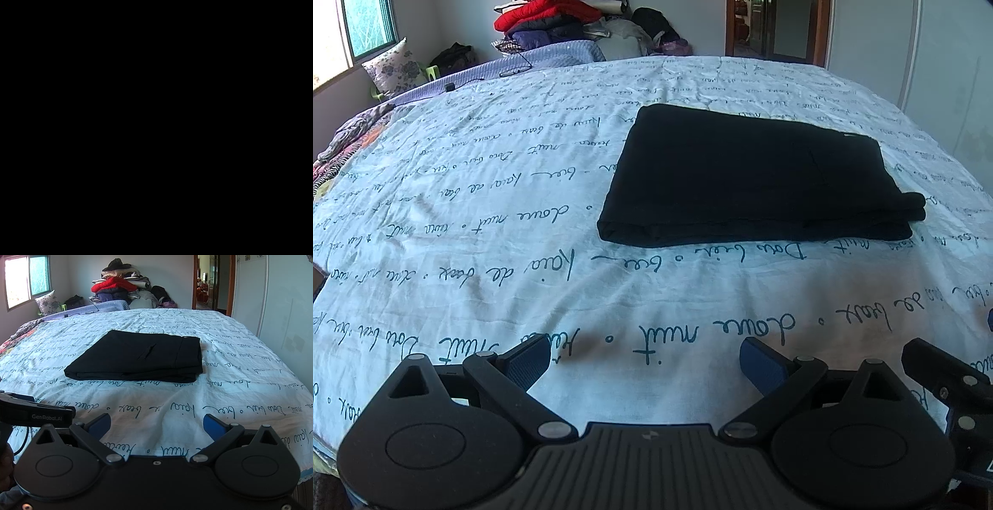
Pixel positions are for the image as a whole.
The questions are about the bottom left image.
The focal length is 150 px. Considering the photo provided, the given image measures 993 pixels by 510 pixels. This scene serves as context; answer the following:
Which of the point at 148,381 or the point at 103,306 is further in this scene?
the point at 103,306

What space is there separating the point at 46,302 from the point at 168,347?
268.2 cm

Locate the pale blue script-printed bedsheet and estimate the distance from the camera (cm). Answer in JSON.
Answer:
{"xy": [224, 392], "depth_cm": 21.4}

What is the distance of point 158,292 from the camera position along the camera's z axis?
6.872 feet

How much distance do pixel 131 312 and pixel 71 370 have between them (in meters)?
0.590

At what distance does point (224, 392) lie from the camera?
0.213 m

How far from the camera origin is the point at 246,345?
0.380 meters

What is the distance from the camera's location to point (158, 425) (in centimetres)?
18.0

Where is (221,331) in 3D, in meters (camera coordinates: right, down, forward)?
(0.234, -0.184, 0.466)

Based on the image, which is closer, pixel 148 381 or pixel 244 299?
pixel 148 381

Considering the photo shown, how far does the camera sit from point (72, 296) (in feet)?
7.649

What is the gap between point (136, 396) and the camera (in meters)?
0.220

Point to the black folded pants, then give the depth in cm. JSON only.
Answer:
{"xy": [136, 359], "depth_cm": 27.1}

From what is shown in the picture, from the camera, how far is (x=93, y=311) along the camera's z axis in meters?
1.156

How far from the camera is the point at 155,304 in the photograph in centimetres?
203.7

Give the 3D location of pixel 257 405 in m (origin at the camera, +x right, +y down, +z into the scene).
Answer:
(0.160, 0.035, 0.186)

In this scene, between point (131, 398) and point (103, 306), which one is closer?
point (131, 398)

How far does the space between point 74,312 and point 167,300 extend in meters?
1.559

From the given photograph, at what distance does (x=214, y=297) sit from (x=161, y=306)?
228.3 cm
